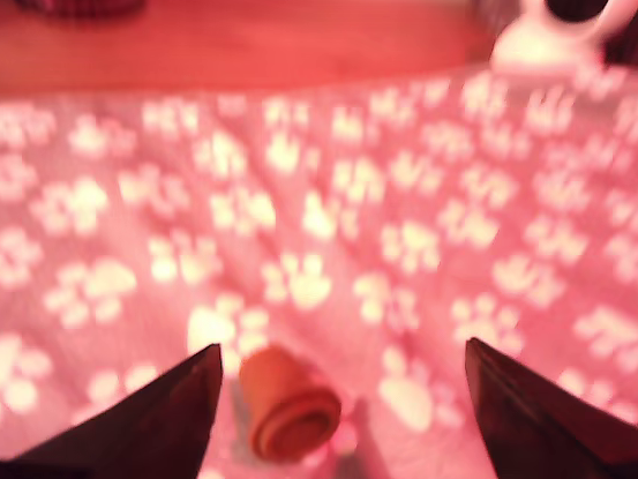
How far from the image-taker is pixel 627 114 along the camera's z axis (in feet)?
1.185

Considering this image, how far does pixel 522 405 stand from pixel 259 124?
0.248m

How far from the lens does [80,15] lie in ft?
1.222

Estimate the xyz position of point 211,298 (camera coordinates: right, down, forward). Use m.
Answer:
(-0.043, 0.024, 0.210)

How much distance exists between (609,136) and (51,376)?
36.6 centimetres

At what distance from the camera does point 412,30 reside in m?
0.461

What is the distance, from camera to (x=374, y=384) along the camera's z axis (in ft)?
0.628

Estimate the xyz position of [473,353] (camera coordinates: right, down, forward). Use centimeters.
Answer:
(3.6, 2.6, 12.0)

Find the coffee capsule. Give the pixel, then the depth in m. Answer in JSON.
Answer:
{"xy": [285, 403], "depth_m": 0.155}

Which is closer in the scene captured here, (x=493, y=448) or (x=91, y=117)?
(x=493, y=448)

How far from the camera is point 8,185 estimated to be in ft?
0.786

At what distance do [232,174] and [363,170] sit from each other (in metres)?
0.074

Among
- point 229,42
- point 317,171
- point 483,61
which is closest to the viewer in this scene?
point 317,171

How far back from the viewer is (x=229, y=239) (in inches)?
9.29

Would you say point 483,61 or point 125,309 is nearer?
point 125,309

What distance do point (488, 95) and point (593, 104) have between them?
0.230 ft

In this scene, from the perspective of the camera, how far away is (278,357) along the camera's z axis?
17.9cm

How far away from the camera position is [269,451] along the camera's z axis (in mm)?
159
